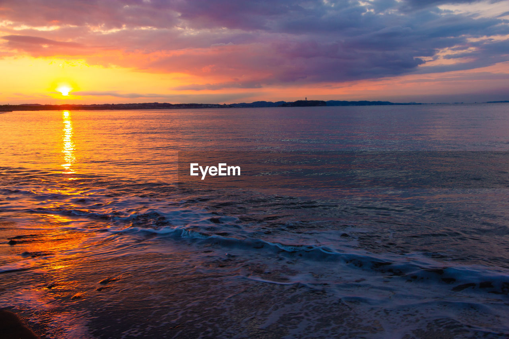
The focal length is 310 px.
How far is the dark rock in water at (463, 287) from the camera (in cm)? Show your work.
Endpoints: (451, 290), (475, 283)
True size ≈ 42.3 cm
Apparent size = sqrt((475 - 451)^2 + (290 - 283)^2) = 25 px
Distance from the camera = focal length * true size / apparent size = 310 * 42.3 / 25 = 524.5 cm
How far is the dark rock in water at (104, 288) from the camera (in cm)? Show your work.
Endpoints: (96, 289), (112, 286)
True size ≈ 27.7 cm
Apparent size = sqrt((112 - 96)^2 + (289 - 286)^2) = 16 px
Distance from the camera = focal length * true size / apparent size = 310 * 27.7 / 16 = 536.7 cm
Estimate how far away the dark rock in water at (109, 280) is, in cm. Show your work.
Endpoints: (99, 283), (120, 276)
True size ≈ 38.7 cm
Apparent size = sqrt((120 - 99)^2 + (283 - 276)^2) = 22 px
Distance from the camera = focal length * true size / apparent size = 310 * 38.7 / 22 = 545.3 cm
